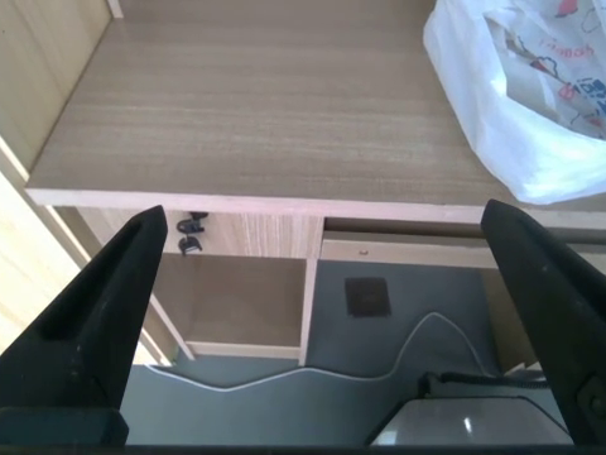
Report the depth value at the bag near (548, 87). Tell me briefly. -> Roughly 49.3 centimeters from the viewpoint.
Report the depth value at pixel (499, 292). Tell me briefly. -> Roughly 105.7 centimeters from the viewpoint.
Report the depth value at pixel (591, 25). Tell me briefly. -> Roughly 48.2 centimeters from the viewpoint.
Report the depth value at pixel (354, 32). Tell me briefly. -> Roughly 58.7 centimeters from the viewpoint.
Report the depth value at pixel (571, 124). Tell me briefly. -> Roughly 47.9 centimeters from the viewpoint.
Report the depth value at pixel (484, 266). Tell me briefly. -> Roughly 53.3 centimeters from the viewpoint.
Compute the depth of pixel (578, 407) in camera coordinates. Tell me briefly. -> Around 8.9 centimeters.
